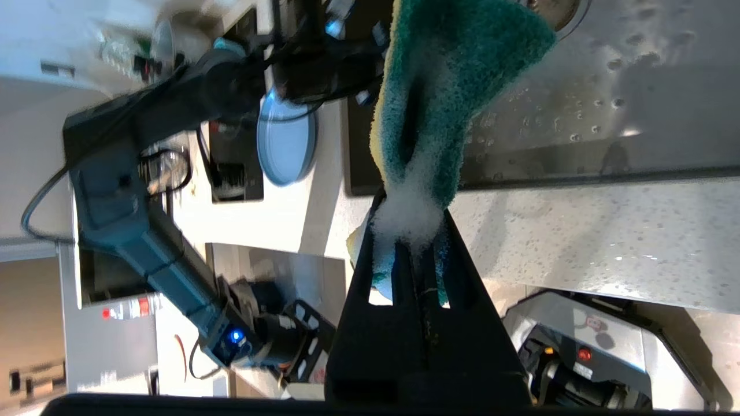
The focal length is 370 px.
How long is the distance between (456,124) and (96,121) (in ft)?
1.43

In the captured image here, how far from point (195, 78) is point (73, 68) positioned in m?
1.22

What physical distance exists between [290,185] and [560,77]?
0.48 metres

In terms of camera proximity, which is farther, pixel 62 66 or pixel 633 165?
pixel 62 66

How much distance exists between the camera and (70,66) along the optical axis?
1.22 metres

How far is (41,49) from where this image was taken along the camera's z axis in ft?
3.65

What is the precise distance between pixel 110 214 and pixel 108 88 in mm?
1315

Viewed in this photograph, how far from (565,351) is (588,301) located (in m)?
0.16

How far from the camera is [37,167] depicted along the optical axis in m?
1.38

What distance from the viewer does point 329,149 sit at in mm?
639

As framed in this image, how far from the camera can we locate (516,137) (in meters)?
0.60

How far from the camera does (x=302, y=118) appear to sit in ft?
2.23

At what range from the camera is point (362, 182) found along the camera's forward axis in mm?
627

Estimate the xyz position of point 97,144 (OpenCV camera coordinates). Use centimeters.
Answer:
(-28.9, -6.6, 38.7)

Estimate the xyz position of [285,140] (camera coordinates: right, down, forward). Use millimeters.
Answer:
(-169, -129, 724)

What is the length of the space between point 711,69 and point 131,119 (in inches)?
25.56

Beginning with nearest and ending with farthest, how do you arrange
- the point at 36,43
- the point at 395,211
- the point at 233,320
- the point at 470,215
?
the point at 395,211, the point at 470,215, the point at 233,320, the point at 36,43

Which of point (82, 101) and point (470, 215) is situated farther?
point (82, 101)

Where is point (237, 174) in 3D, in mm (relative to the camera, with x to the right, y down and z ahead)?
(-334, -80, 919)

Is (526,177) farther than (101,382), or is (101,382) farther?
(101,382)

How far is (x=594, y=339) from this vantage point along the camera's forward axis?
0.90 metres

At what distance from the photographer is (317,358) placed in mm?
674

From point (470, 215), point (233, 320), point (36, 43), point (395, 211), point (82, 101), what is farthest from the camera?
point (82, 101)
